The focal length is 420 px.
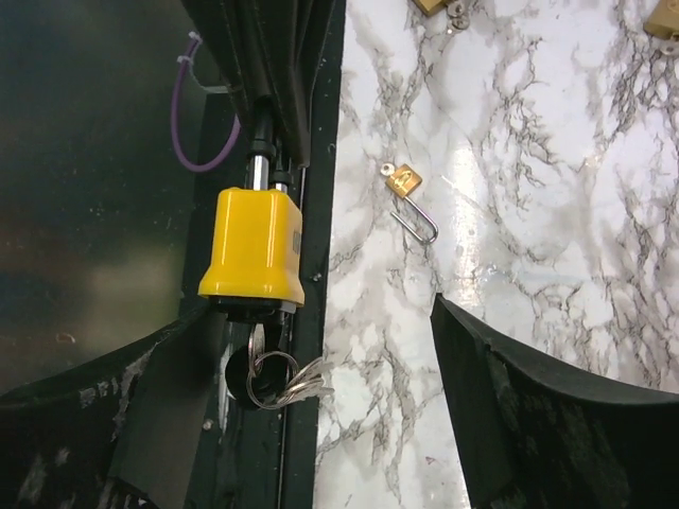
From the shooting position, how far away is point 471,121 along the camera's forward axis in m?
0.445

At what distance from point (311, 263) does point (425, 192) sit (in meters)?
0.142

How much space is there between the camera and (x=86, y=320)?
465mm

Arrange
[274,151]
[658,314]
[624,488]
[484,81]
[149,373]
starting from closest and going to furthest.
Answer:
[624,488] → [149,373] → [274,151] → [658,314] → [484,81]

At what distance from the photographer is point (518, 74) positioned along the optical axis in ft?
1.468

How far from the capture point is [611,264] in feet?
1.296

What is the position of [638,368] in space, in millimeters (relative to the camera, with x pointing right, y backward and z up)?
(269, -374, -101)

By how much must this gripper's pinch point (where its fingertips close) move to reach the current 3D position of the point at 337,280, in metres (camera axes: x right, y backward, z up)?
(0.002, -0.283, -0.005)

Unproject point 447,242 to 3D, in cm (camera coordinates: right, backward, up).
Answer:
(10.6, -42.3, 1.5)

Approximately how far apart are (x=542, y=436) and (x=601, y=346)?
0.381 metres

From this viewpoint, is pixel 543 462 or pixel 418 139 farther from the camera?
pixel 418 139

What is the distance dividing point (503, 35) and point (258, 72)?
1.402 ft

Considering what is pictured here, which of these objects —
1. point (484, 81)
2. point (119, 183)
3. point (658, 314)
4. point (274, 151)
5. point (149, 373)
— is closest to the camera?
point (149, 373)

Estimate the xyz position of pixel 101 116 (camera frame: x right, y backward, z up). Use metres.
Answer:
(-0.304, -0.520, 0.178)

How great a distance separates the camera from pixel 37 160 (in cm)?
52.1

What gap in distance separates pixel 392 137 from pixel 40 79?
478mm

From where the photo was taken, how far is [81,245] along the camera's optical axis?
486mm

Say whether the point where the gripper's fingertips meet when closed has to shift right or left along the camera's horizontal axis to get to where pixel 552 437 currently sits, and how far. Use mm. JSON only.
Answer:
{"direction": "right", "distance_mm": 39}

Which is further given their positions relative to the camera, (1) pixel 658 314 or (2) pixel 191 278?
(2) pixel 191 278

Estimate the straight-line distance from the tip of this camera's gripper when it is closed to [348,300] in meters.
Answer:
0.279

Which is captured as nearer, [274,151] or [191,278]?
[274,151]

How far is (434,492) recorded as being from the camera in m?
0.379

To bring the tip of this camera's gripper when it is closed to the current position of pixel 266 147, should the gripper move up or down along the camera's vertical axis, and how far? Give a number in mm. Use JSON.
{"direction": "up", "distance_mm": 55}

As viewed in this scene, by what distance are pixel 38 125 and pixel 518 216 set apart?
59.6 centimetres

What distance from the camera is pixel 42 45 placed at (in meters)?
0.561

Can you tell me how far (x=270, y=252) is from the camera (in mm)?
122

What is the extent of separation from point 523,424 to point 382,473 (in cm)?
35.9
